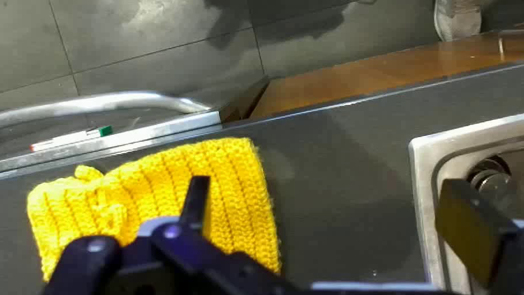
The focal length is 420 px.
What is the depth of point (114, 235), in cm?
46.8
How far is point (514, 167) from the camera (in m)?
0.446
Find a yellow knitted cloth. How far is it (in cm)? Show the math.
Position in the image: (90, 203)
Endpoints: (28, 213), (270, 204)
Span in the image = sqrt((270 - 28)^2 + (213 - 204)^2) = 242 px
Real span: about 27.4 cm
Distance = focal length * real span / span in the image = 420 * 27.4 / 242 = 47.6 cm
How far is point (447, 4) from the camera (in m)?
1.164
